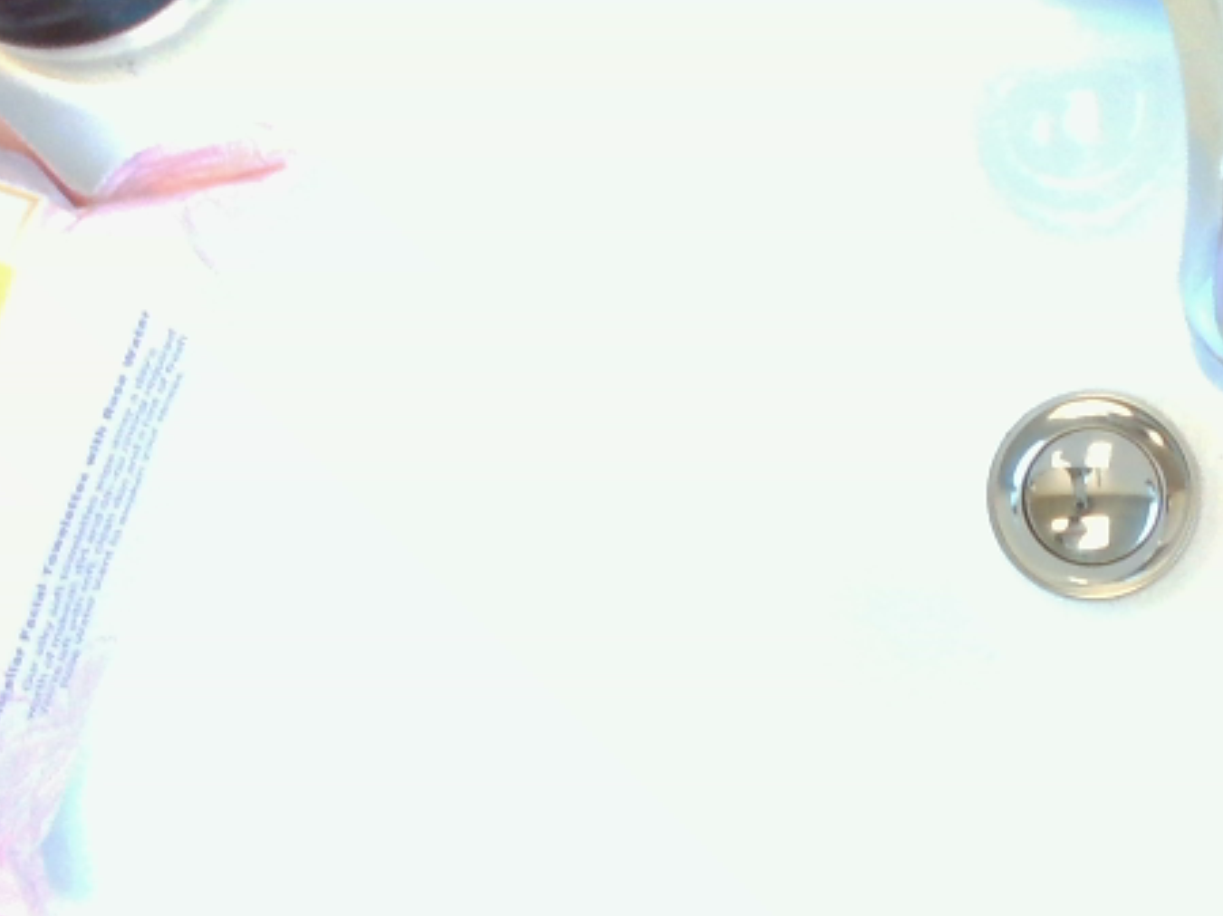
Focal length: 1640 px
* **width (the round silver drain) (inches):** 2
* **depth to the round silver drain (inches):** 16
